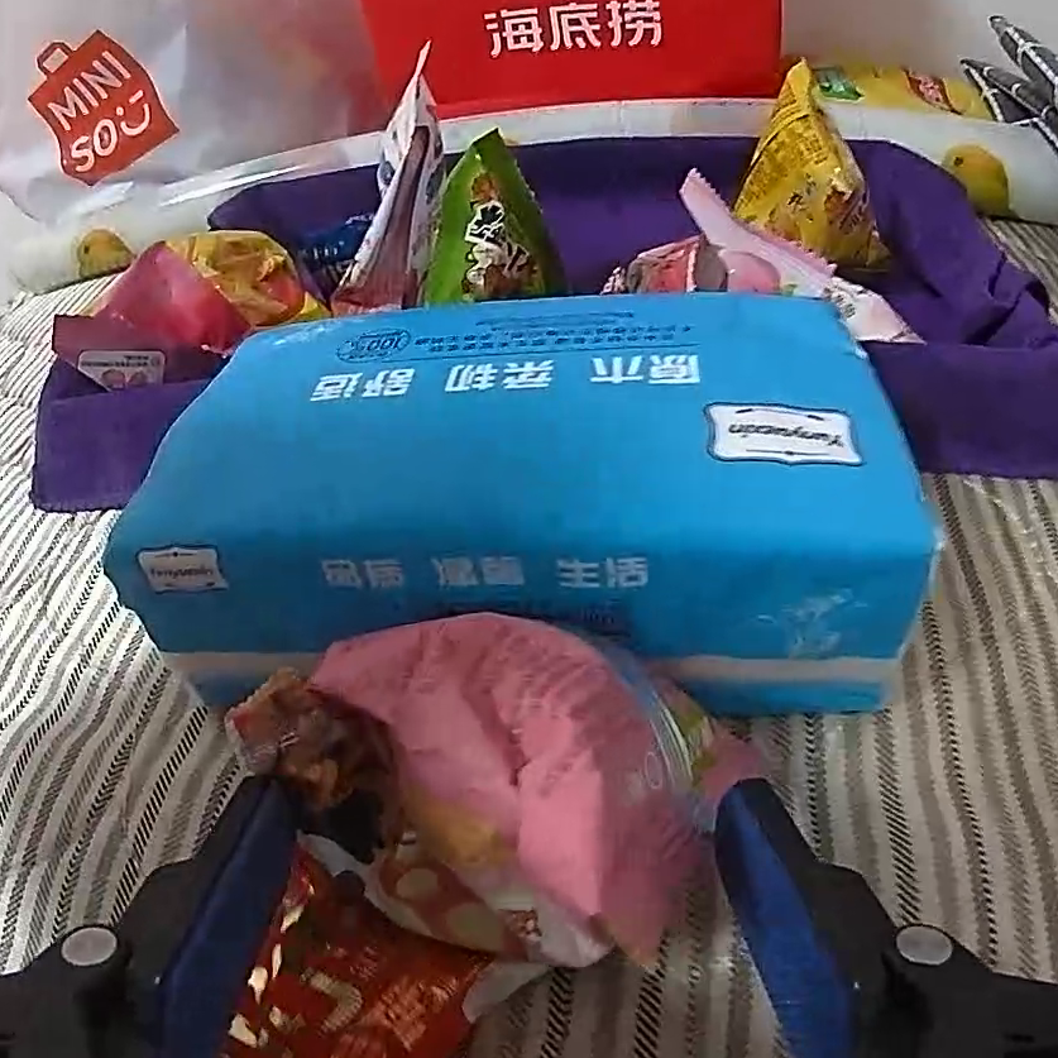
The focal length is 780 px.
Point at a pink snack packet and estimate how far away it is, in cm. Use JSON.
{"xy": [556, 771], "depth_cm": 9.9}
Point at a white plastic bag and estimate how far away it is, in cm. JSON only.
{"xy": [114, 36], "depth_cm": 31.6}
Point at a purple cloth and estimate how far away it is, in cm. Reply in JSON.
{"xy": [1006, 395], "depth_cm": 17.8}
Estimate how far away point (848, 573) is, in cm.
11.8
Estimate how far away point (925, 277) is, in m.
0.243
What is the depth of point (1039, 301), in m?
0.202
